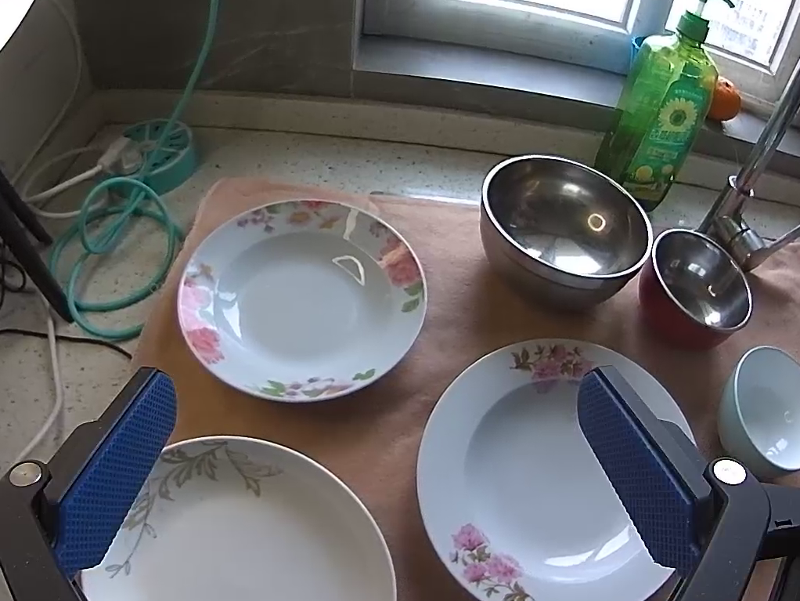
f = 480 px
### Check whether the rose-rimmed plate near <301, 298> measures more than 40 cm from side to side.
No

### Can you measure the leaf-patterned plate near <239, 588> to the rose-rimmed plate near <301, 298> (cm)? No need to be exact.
22

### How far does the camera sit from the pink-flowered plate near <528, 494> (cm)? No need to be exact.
26

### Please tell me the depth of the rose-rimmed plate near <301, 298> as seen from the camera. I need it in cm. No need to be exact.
37

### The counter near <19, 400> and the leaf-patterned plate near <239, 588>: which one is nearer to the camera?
leaf-patterned plate

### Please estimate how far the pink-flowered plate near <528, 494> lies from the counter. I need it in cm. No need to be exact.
40

